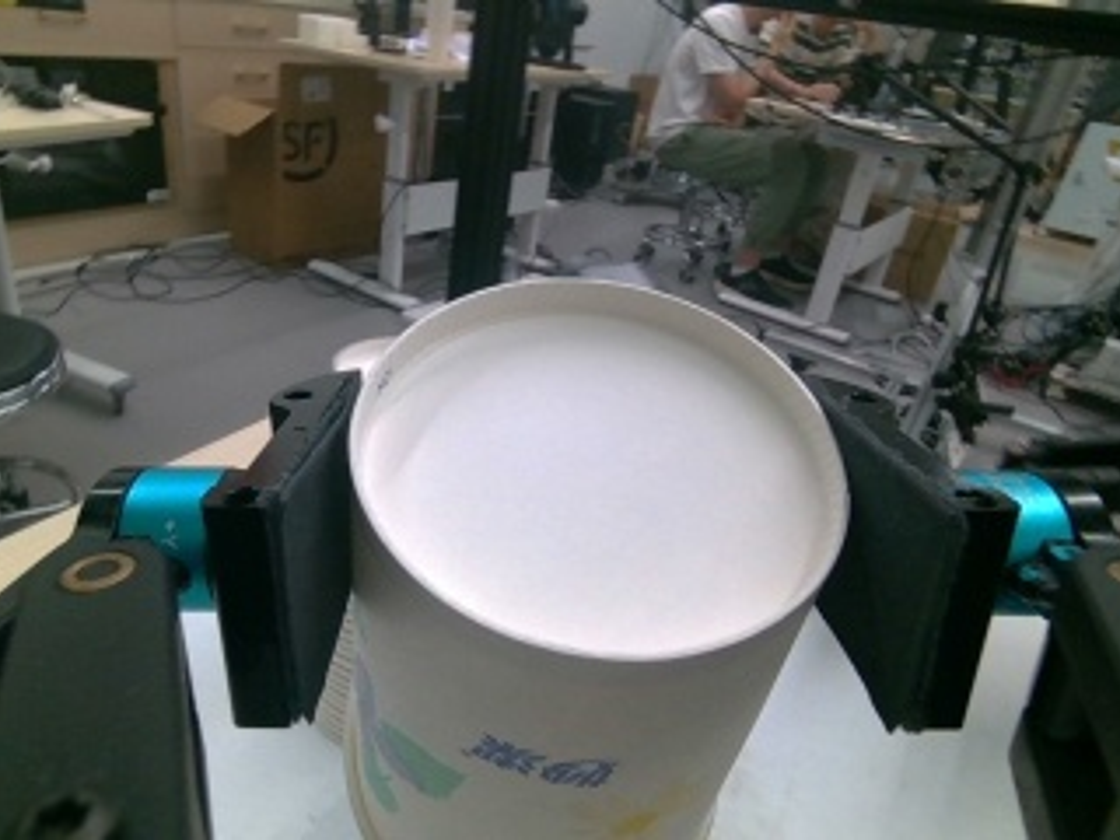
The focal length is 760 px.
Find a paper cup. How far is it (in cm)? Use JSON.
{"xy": [603, 505], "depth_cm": 8.7}
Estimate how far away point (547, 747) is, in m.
0.078
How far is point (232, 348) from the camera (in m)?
2.055
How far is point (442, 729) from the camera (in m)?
0.083
